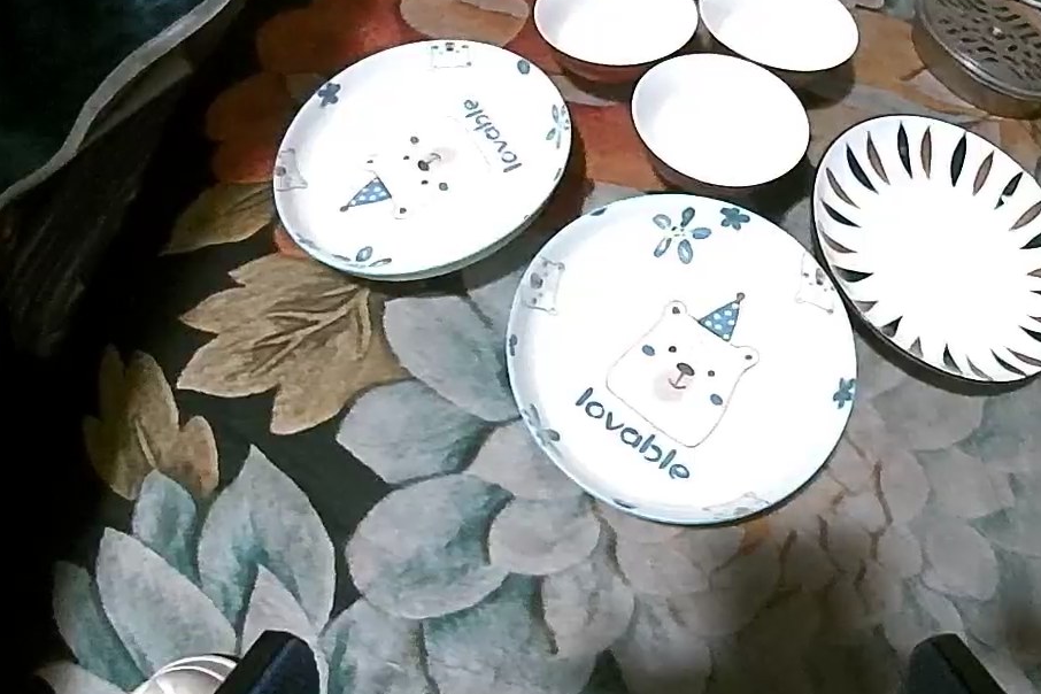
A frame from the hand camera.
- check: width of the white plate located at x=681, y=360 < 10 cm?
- No.
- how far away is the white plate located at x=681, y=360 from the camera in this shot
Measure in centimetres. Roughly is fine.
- ~39 cm.
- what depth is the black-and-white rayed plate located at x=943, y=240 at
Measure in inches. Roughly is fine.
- ~17 in.
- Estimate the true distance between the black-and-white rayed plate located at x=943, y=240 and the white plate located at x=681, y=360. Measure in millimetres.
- ~209 mm.
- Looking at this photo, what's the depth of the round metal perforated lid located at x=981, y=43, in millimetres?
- ~451 mm.
